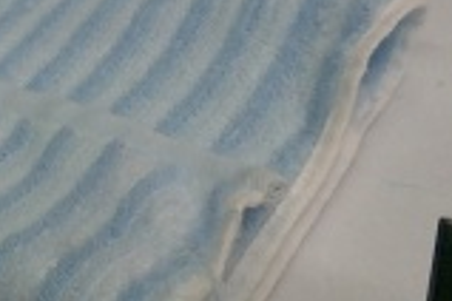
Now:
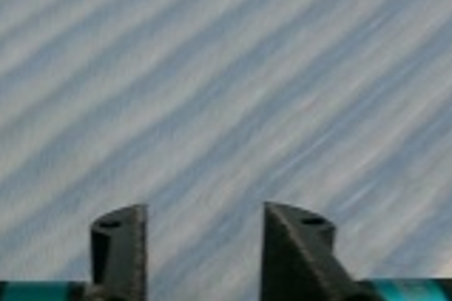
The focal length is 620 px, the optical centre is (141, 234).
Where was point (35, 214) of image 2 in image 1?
out of view
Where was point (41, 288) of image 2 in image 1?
on the gripper
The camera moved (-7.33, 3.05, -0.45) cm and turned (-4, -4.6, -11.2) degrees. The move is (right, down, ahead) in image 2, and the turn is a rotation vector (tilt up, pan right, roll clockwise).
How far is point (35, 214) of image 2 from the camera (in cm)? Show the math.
In image 1: out of view, so can't triangulate
Estimated depth ≈ 16.9 cm
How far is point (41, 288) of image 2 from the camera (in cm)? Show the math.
In image 1: it moves with the camera, so can't triangulate
Estimated depth ≈ 8.4 cm
